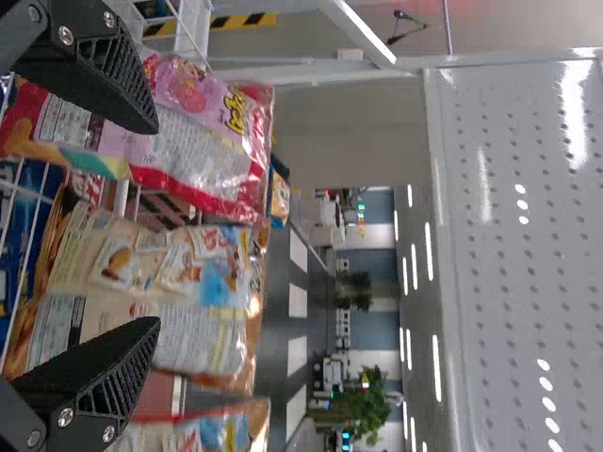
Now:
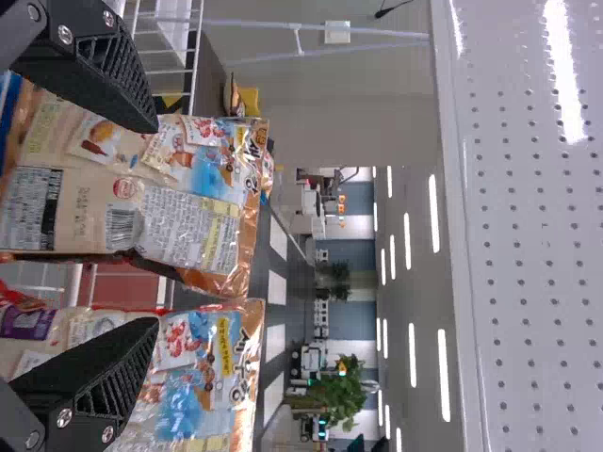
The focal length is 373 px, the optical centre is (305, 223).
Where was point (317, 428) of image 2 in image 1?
[341, 442]
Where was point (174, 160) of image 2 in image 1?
[184, 277]
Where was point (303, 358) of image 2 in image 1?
[325, 370]
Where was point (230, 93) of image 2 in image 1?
hidden
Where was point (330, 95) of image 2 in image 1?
[344, 123]
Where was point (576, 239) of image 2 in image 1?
[565, 339]
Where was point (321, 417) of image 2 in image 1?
[345, 430]
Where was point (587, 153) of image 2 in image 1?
[576, 251]
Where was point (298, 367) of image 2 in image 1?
[320, 380]
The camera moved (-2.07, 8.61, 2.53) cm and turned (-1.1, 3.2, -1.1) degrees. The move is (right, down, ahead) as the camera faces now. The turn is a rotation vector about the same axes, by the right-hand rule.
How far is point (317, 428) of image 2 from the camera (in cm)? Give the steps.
In image 1: (341, 442)
Lens distortion: small
Corrected for the turn = (341, 442) rotated by (1.1, -3.2, 1.1) degrees = (316, 432)
Shift in y = 432 - 428 = 4 px, too small to triangulate
Depth by eye ≈ 686.2 cm
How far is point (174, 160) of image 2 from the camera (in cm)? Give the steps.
In image 1: (184, 277)
Lens distortion: small
Corrected for the turn = (184, 277) rotated by (1.1, -3.2, 1.1) degrees = (160, 268)
Shift in y = 268 - 160 = 108 px
Pixels from centre = 268 - 223 = 45 px
Depth = (focal length × move down - pixels from centre × move ahead) / shift = (373 × 8.61 - 45 × 2.53) / 108 = (3211.53 - 113.85) / 108 = 3097.68 / 108 = 28.7 cm
